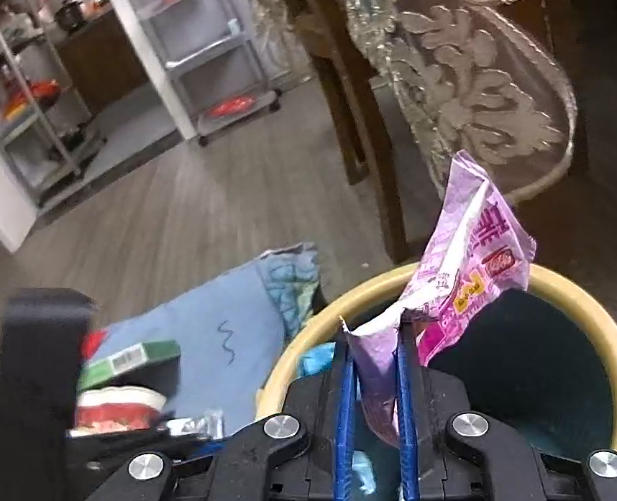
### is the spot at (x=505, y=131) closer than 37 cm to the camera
Yes

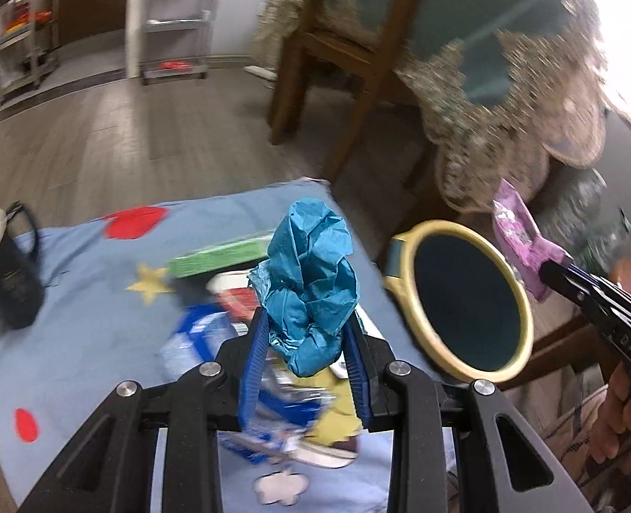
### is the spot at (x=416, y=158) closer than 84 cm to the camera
No

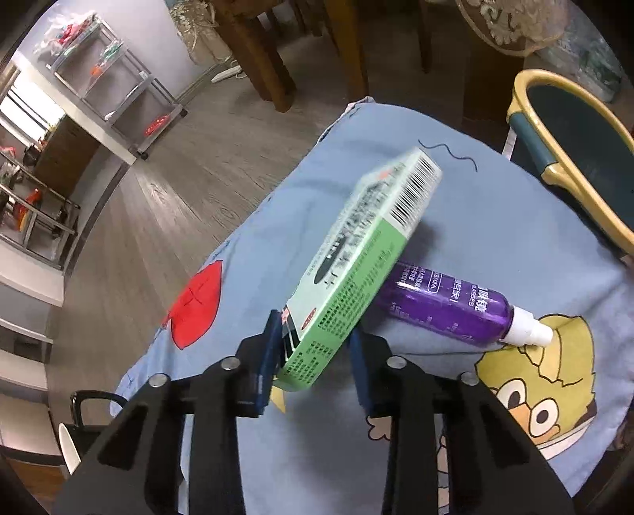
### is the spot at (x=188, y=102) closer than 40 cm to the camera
No

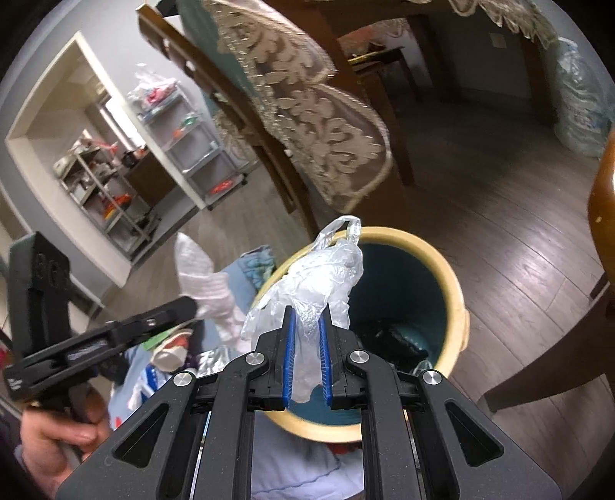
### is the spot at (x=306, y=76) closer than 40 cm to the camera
Yes

